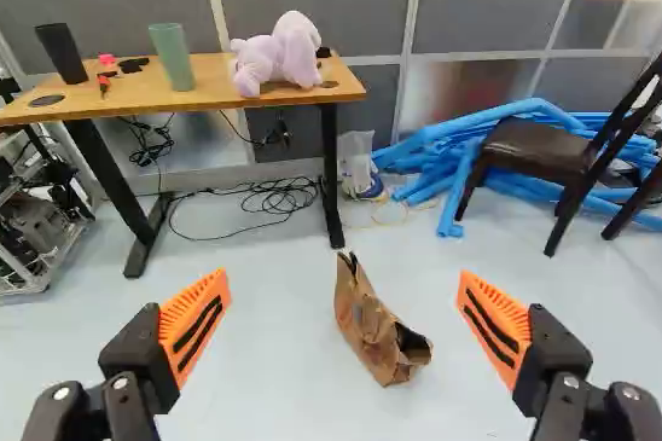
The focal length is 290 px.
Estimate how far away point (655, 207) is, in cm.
160.2
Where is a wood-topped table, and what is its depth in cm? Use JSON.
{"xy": [205, 93], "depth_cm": 87.7}
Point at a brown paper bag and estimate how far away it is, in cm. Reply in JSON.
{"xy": [378, 328], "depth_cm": 82.9}
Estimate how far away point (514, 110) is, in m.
1.423
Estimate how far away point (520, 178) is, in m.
1.666
